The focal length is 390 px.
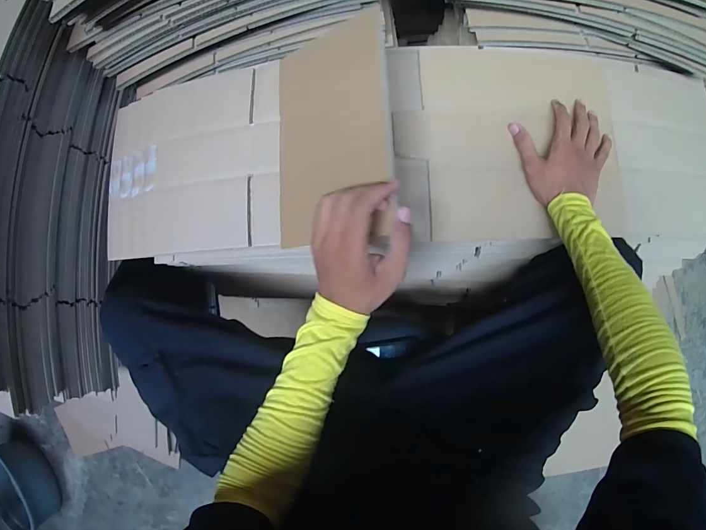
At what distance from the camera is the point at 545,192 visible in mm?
430

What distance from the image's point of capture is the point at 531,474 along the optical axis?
1.354ft

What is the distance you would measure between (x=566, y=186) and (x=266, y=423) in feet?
1.450

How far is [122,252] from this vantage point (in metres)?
0.537

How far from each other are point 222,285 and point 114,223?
0.281 m

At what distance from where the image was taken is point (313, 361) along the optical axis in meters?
0.383

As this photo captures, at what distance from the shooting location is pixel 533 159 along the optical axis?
0.438 meters

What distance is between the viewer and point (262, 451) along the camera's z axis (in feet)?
1.183

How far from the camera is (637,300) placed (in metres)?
0.302

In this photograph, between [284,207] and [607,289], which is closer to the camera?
[607,289]

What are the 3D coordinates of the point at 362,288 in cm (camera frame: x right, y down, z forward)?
(0.8, 2.2, 36.5)

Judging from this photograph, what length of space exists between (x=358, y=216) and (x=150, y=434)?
1.063 meters

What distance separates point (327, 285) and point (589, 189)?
0.349 m

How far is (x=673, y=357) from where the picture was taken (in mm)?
251

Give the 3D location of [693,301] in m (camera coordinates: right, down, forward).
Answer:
(1.216, 0.123, 0.984)

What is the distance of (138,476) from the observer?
3.605ft

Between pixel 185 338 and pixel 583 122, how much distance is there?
0.615 metres

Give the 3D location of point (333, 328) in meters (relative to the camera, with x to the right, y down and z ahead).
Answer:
(-0.020, 0.063, 0.385)

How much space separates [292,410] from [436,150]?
0.352m
